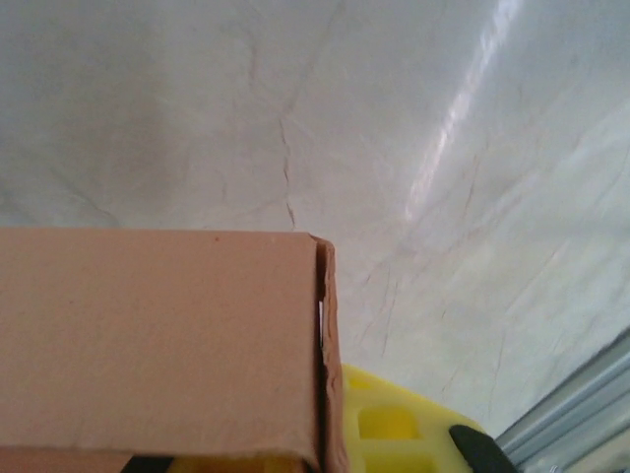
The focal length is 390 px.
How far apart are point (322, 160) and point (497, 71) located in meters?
0.073

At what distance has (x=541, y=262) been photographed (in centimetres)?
20.9

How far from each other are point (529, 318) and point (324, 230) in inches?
6.02

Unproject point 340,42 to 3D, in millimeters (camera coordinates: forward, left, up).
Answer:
(132, -10, 67)

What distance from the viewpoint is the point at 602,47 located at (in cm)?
13.7

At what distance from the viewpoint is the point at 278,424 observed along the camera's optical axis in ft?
0.197

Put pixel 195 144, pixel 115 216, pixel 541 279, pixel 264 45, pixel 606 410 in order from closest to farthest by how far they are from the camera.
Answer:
1. pixel 264 45
2. pixel 195 144
3. pixel 115 216
4. pixel 541 279
5. pixel 606 410

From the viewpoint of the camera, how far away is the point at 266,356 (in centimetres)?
6.8

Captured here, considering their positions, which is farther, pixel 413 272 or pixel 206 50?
pixel 413 272

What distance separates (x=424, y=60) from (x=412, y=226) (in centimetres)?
7.7

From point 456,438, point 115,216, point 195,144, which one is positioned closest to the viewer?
point 456,438

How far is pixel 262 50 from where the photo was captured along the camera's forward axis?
132 millimetres

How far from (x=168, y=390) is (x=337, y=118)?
11.7 centimetres

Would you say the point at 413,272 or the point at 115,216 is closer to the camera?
the point at 115,216

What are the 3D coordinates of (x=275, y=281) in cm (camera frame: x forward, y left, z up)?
(7.9, 0.7, -0.9)

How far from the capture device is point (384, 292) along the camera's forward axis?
0.218 meters

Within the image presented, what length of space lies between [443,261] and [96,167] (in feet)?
0.558

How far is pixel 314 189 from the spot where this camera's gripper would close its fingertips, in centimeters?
9.6

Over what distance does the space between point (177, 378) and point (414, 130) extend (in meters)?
0.129

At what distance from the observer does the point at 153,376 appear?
6.5cm

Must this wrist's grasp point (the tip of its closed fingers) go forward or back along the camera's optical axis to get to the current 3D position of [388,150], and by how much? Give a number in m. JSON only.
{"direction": "forward", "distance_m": 0.067}

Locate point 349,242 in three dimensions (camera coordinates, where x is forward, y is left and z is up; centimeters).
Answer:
(19.2, -2.0, -0.2)

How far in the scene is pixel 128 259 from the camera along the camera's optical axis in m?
0.083

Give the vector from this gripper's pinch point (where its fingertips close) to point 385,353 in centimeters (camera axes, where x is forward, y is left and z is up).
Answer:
(16.7, -4.9, -4.2)

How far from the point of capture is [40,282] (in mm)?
79

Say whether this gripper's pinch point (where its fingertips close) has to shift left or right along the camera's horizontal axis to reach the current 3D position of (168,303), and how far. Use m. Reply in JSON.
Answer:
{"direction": "left", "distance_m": 0.029}

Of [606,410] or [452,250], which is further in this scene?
[606,410]
